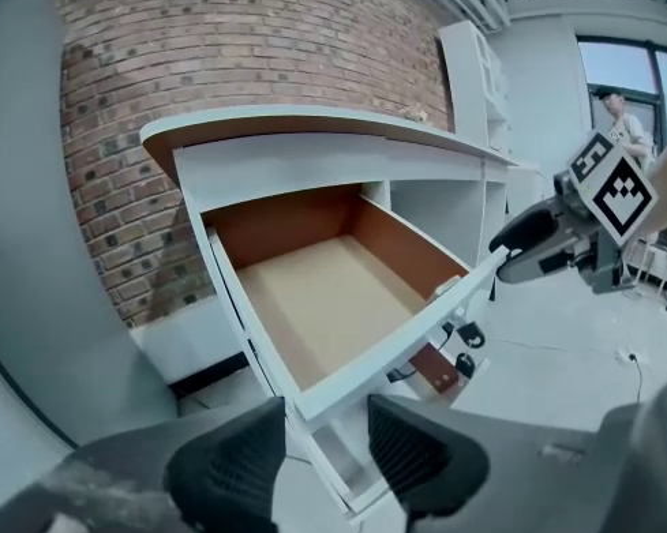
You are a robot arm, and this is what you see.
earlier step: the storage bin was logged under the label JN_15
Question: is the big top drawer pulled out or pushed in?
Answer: it's pulled out, wide open.

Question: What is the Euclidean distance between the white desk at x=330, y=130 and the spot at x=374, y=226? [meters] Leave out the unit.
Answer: 0.185

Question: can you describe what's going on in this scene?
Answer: a white desk with a curved top stands by a brick wall, with its drawers pulled out. a second gripper with a black and white marker on it is reaching in from the right, and a person is in the background near a window.

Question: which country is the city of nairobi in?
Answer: kenya

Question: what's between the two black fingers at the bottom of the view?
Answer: nothing, they're empty

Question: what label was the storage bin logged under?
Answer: it was logged under JN_15.

